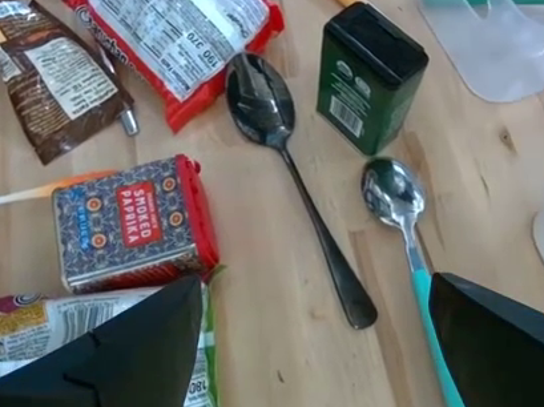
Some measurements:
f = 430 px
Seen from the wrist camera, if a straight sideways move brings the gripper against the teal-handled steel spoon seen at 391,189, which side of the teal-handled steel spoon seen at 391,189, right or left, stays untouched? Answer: Right
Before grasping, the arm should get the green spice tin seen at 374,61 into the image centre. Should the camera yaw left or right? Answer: Right
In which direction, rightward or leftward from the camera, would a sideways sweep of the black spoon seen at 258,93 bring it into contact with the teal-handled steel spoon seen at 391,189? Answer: Rightward
